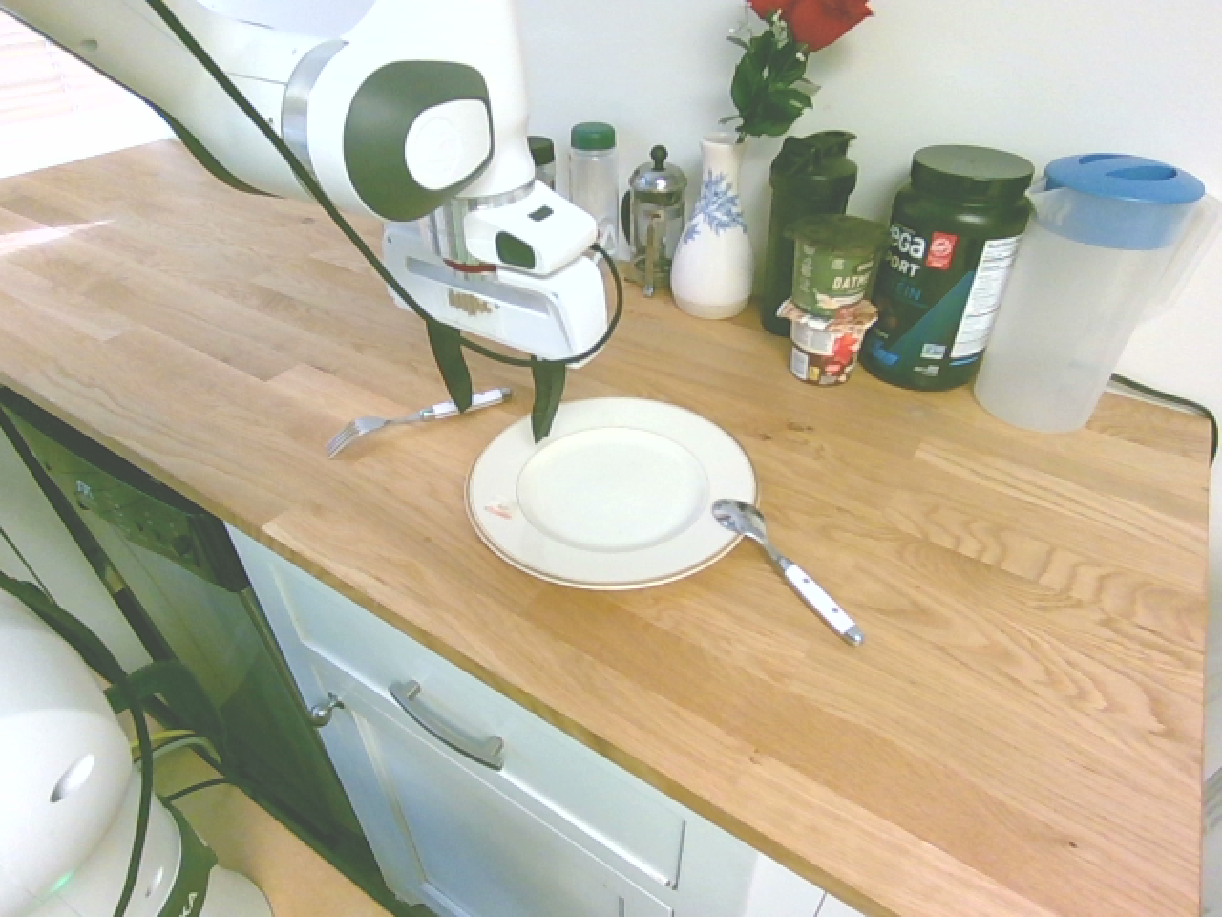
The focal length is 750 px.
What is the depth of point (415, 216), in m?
0.439
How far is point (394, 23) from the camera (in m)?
0.410
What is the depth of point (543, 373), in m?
0.596
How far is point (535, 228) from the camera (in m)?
0.508
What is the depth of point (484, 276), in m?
0.564
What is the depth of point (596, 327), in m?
0.553
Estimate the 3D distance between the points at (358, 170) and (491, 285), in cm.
17.2
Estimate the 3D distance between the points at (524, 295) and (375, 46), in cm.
19.2
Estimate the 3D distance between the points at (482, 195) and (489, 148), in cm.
5.0
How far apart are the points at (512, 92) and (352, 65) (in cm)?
11.4
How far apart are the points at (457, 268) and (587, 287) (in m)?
0.099
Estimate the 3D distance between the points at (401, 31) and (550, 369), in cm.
25.2
